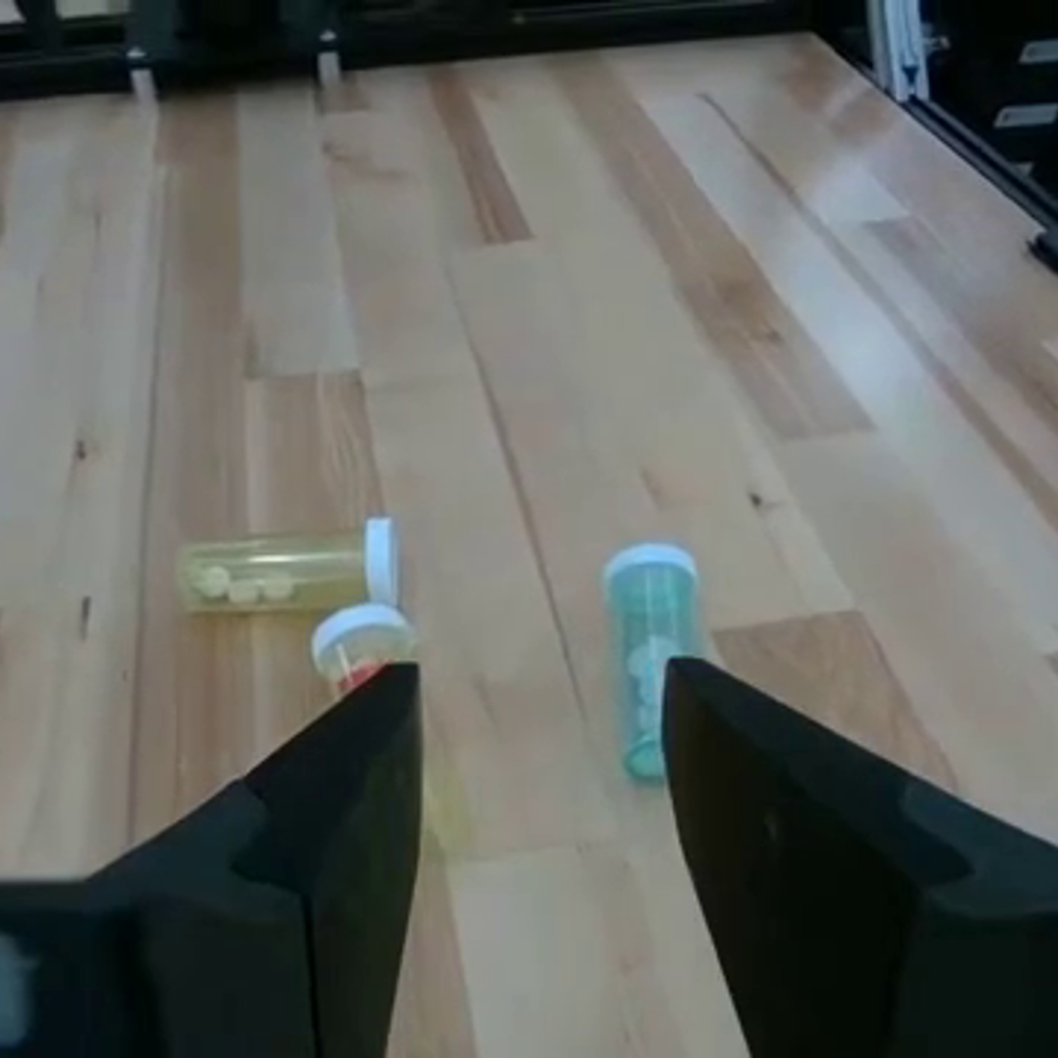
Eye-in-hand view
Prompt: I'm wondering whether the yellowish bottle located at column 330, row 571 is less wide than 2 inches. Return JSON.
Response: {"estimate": true}

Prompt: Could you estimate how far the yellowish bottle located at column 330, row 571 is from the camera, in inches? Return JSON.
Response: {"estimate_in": 10.9}

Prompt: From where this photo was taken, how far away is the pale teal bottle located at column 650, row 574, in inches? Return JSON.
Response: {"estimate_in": 10.3}

